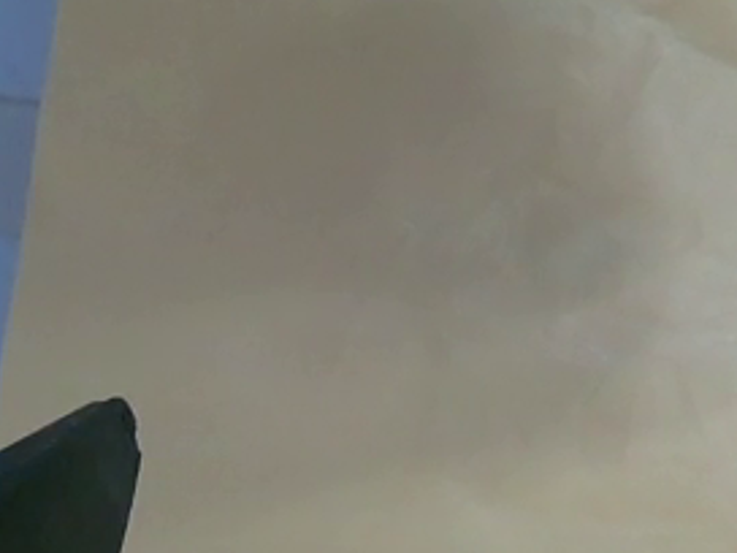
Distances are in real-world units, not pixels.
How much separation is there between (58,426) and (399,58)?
0.261ft

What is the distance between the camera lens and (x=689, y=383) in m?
0.206

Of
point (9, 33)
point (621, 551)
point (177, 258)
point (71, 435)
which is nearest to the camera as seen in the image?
point (71, 435)

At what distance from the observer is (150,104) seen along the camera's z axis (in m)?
0.179

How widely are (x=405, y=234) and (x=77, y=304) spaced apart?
62mm

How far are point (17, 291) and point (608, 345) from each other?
11.0 centimetres

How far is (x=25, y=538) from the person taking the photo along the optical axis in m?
0.114

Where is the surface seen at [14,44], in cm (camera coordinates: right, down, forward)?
(-5.6, -3.7, 17.5)

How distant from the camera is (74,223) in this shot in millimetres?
191

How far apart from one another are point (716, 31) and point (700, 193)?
0.096 ft

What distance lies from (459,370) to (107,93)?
0.082 metres

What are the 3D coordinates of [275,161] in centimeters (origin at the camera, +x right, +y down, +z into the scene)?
(-1.6, -1.9, 18.3)

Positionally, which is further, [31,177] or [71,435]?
[31,177]

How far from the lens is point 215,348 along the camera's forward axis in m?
0.204

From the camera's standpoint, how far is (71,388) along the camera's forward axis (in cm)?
21.1

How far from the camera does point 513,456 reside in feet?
0.712

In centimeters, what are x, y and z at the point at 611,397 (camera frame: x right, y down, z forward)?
(4.8, 2.4, 20.9)

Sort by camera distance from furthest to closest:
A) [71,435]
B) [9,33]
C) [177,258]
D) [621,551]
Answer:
[621,551] → [177,258] → [9,33] → [71,435]

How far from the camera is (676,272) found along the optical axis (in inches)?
7.59

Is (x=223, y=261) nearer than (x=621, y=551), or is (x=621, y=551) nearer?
(x=223, y=261)

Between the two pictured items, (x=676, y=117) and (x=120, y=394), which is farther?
(x=120, y=394)

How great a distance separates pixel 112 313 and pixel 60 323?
1.0 cm

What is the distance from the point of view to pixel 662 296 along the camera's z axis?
19.6 cm
